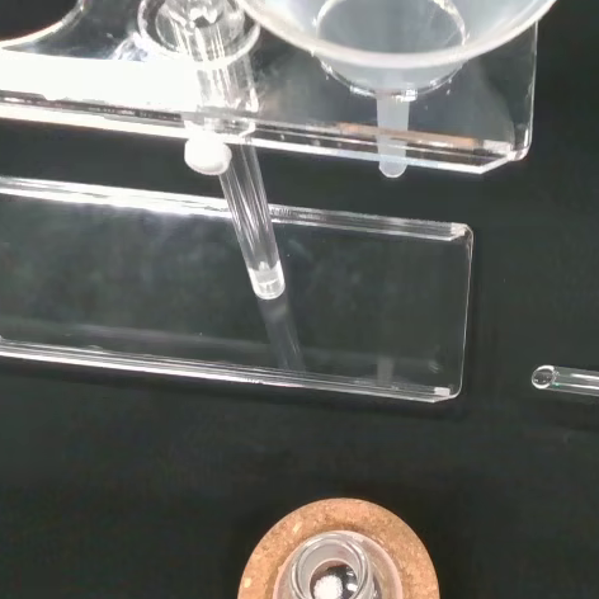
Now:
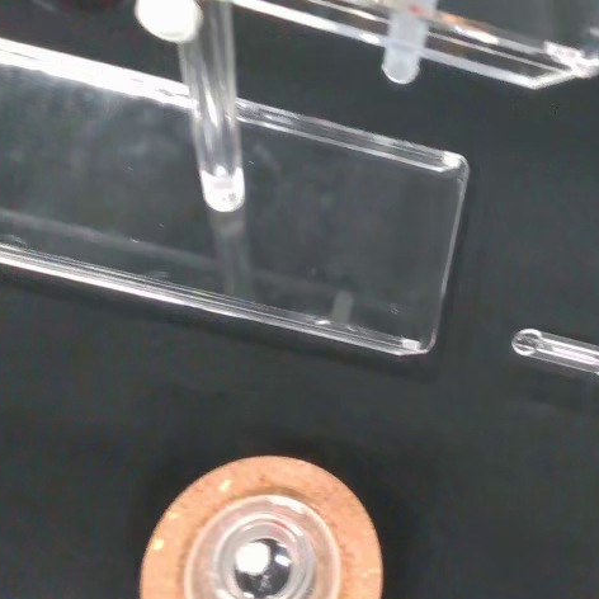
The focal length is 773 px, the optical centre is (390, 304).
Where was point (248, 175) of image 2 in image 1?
[286, 266]
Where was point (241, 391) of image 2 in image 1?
[302, 449]
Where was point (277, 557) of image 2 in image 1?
[348, 585]
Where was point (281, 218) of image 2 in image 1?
[318, 299]
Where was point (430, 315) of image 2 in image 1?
[457, 364]
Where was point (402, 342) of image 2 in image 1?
[435, 390]
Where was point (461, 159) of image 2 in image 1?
[466, 227]
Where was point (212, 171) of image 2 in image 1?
[257, 268]
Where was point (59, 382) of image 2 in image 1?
[150, 459]
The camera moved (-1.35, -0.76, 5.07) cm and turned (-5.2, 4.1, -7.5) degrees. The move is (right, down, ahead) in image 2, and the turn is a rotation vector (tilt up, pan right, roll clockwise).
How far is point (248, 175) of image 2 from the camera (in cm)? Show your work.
In image 1: (286, 266)
Lens distortion: small
Corrected for the turn = (286, 266) rotated by (5.2, -4.1, 7.5) degrees = (239, 177)
Parallax in x = 239 - 248 = -9 px, too small to triangulate
Depth by eye: about 33.6 cm
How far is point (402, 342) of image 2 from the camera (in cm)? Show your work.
In image 1: (435, 390)
Lens distortion: small
Corrected for the turn = (435, 390) rotated by (5.2, -4.1, 7.5) degrees = (373, 321)
Parallax in x = 373 - 402 = -29 px
Pixels from centre = 373 - 390 = -17 px
Depth = (focal length * move right - pixels from centre * move ahead) / parallax = (773 * (-1.35) - (-17) * 5.07) / (-29) = (-1043.55 - (-86.19)) / (-29) = -957.36 / (-29) = 33.0 cm
